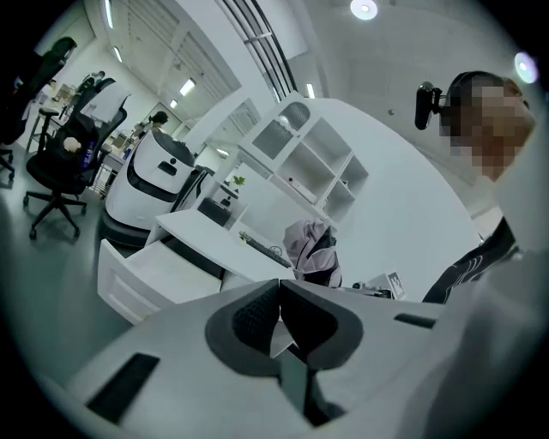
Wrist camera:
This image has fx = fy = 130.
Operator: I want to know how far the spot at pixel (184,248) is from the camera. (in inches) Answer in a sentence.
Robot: In camera coordinates, the spot at pixel (184,248) has a depth of 22.5 inches.
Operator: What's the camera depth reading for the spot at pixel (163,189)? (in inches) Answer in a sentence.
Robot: The camera sees the spot at pixel (163,189) at a depth of 34.8 inches.
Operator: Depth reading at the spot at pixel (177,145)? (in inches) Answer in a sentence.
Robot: The distance between the lens and the spot at pixel (177,145) is 32.1 inches.
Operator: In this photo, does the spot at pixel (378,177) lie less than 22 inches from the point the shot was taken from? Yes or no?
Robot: No
